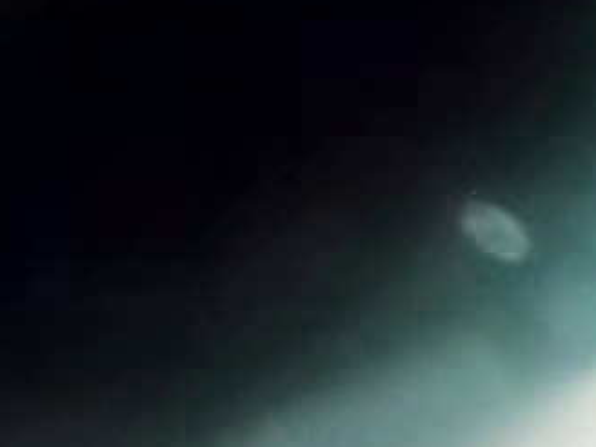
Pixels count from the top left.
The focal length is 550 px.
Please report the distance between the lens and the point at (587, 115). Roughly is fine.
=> About 76 mm
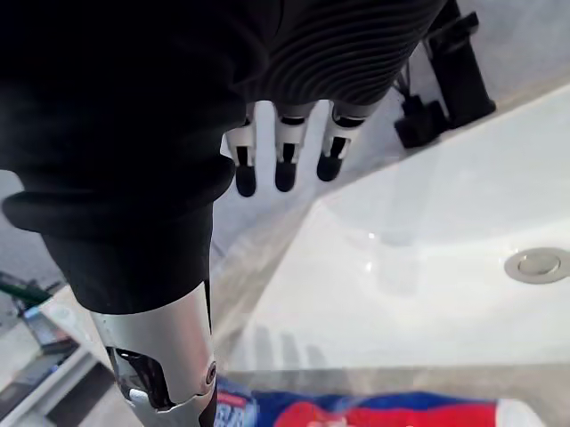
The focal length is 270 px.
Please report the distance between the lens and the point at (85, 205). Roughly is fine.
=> About 47 mm
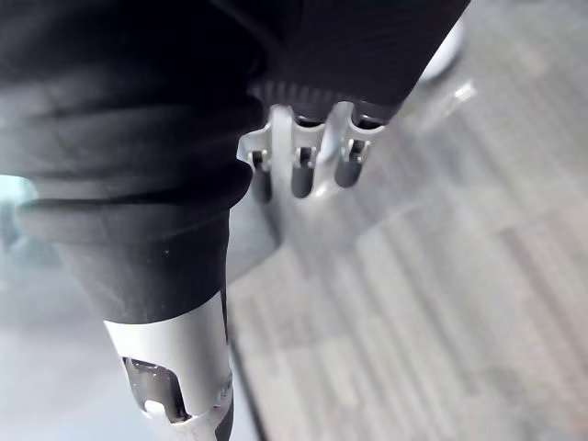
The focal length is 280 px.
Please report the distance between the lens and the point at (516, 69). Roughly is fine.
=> About 485 mm
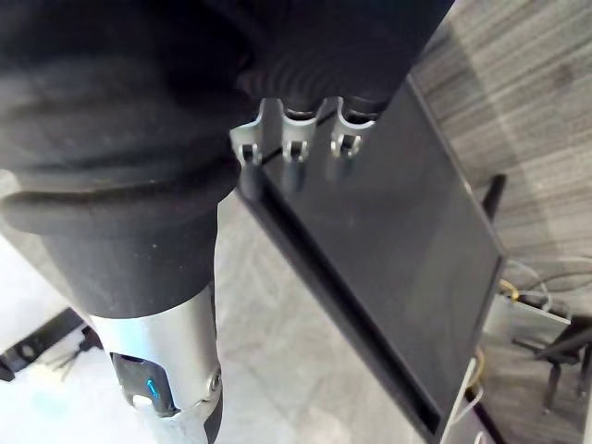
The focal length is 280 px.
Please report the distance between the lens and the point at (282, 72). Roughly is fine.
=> About 72 mm
